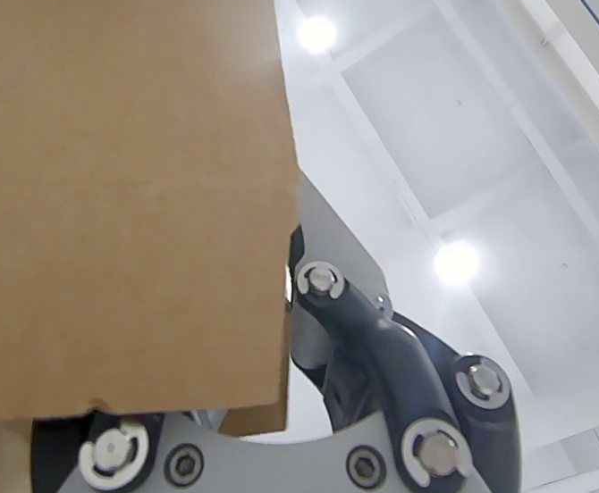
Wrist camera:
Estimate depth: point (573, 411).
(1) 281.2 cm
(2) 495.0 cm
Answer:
2
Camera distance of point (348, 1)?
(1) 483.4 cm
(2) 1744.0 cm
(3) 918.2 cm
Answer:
1
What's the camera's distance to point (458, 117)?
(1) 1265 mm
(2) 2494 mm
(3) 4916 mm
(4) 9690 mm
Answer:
3
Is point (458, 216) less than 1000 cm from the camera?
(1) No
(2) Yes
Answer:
2
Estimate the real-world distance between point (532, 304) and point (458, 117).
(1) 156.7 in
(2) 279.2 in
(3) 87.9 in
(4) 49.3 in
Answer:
3
